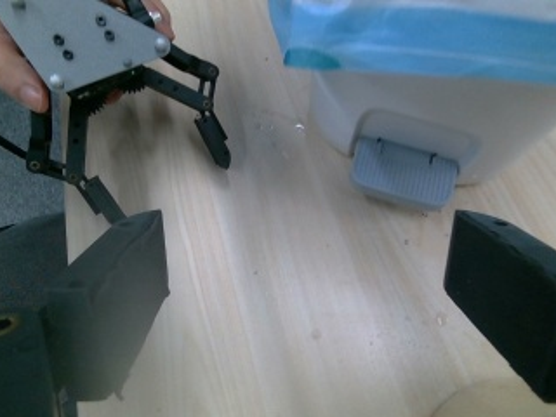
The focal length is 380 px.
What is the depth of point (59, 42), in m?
0.181
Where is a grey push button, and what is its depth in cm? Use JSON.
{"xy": [402, 174], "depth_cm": 25.2}
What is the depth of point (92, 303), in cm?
6.4
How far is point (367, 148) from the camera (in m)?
0.261
